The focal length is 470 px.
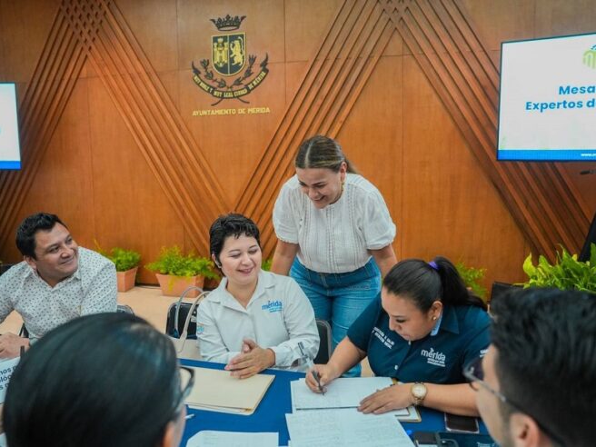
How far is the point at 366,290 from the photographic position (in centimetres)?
254

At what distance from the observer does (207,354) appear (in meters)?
1.94

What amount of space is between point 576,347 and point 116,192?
5.32 metres

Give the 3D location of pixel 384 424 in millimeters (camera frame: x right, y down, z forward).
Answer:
(243, 565, 1331)

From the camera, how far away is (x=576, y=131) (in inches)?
144

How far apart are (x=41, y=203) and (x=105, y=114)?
140 cm

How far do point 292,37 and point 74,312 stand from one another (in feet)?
11.3

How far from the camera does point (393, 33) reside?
14.4 feet

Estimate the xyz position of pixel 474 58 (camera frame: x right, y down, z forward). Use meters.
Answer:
(1.56, -1.46, 4.20)

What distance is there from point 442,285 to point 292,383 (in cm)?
63

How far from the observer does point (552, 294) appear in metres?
0.78

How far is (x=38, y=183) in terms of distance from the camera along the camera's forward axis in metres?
5.57

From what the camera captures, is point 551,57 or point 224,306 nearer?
point 224,306

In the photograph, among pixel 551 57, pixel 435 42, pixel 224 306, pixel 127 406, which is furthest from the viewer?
pixel 435 42

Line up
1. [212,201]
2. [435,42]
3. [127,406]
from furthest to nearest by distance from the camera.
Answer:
[212,201], [435,42], [127,406]

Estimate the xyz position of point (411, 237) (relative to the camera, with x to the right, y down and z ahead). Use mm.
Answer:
(1104, 138, 4635)

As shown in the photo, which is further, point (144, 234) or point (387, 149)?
point (144, 234)

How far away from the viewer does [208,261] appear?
5.07 m

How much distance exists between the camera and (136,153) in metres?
5.24

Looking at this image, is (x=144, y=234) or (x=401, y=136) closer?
(x=401, y=136)

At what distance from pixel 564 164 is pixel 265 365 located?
3568mm

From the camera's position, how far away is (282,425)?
1.35 metres

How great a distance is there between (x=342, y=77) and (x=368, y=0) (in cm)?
72
